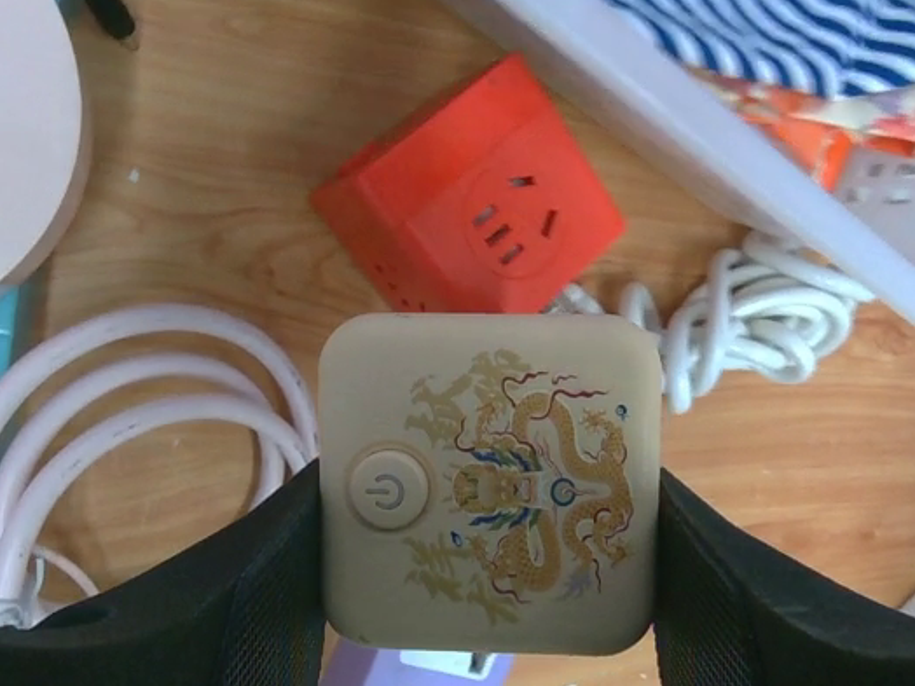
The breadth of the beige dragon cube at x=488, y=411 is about 5.4 centimetres.
